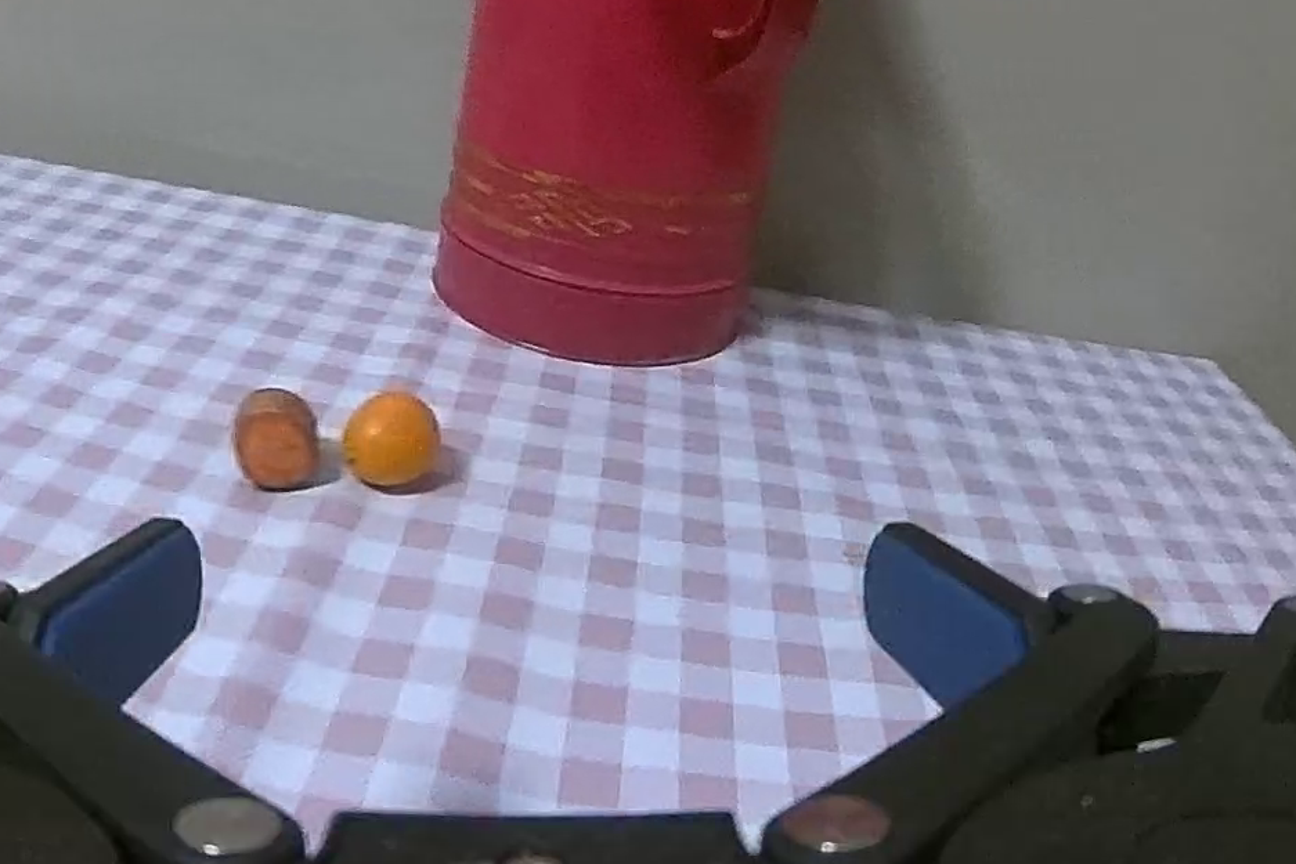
[request] Of the two upright gridlines in a rule-of-thirds overlay, which one, left or right, is more distant from the brown fruit located at [274, 438]?
[reply] Right
[request] Pushing it away from the image centre, which direction does the brown fruit located at [274, 438] go: right or left?
[reply] Left
